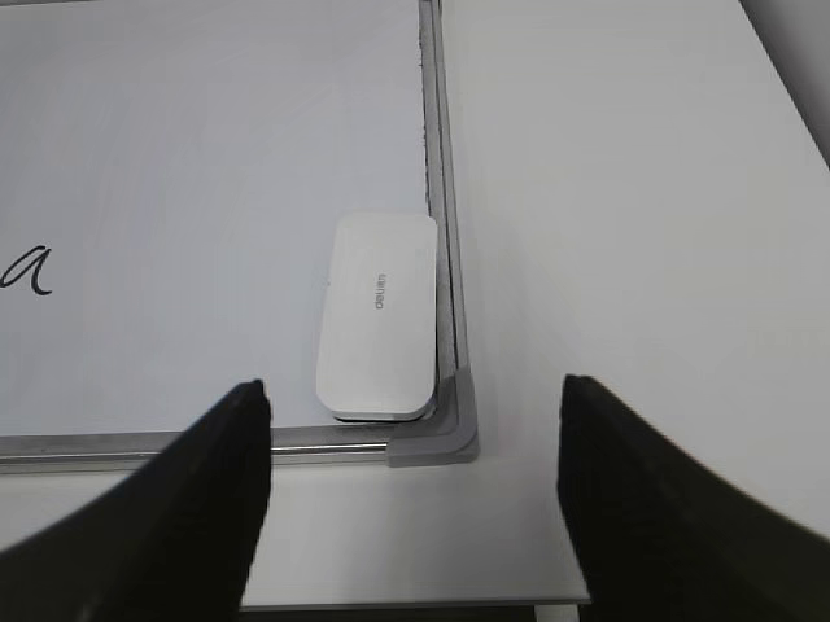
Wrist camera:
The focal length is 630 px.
Side of the eraser seen at 380,318 with respect to the end effector: left or right? -> Left
How far ahead of the fingertips is the eraser seen at 380,318, measured along the gripper's pointing direction (cm)? -> 21.5 cm
